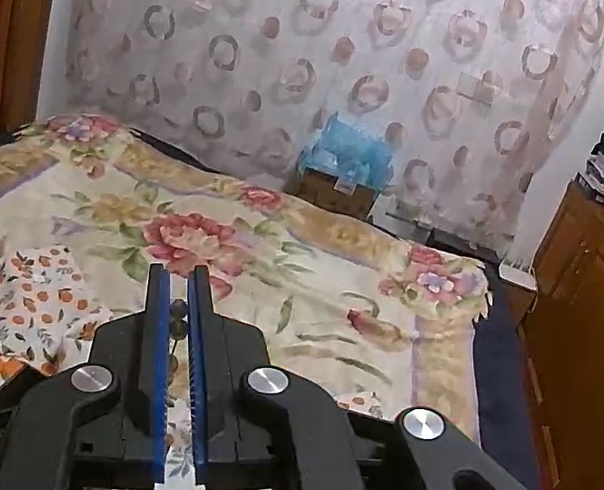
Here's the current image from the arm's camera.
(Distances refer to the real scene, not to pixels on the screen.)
Pixel column 195, row 92 and pixel column 161, row 386 are 2.15 m apart.
Along the camera's viewing axis, pixel column 562, row 189 is 2.03 m out.
From the camera's viewpoint, the closer of pixel column 566, row 76 and pixel column 195, row 92 is pixel column 566, row 76.
The vector from pixel column 418, row 107 to pixel column 562, row 189 has a length of 0.78 m.
The actual distance between pixel column 173, row 213 and pixel column 410, row 317 is close to 0.66 m.
Of pixel column 173, row 213 and pixel column 418, row 107, the one nearer the lens is pixel column 173, row 213.
Ranking pixel column 161, row 386 and pixel column 410, row 317 by depth, the farther comes out as pixel column 410, row 317.
